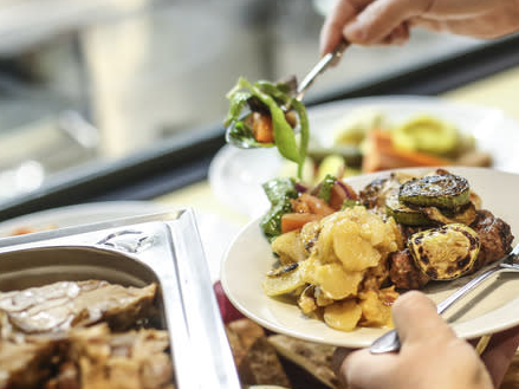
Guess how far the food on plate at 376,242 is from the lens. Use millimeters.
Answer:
711
